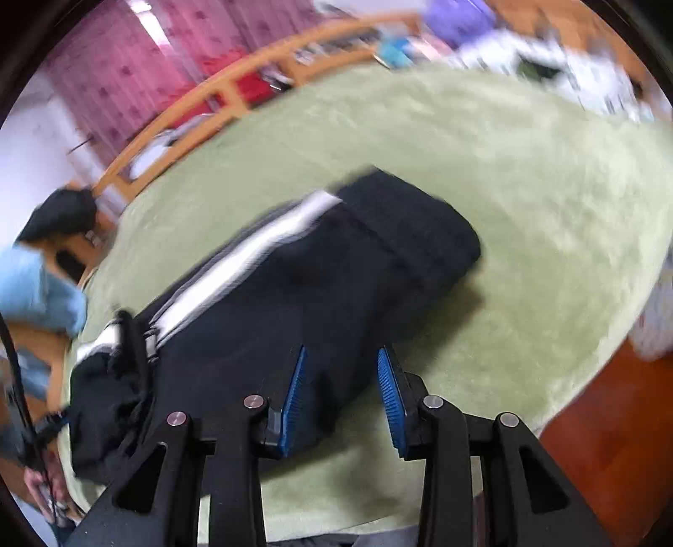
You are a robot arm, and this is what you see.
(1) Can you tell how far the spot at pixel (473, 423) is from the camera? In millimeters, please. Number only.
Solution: 68
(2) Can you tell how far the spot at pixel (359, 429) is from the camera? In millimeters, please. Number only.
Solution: 155
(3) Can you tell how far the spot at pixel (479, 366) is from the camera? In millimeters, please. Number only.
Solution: 150
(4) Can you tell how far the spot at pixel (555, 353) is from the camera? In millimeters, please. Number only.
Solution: 130
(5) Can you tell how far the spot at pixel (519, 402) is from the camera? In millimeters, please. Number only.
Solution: 127
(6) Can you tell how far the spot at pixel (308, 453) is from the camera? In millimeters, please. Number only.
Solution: 154
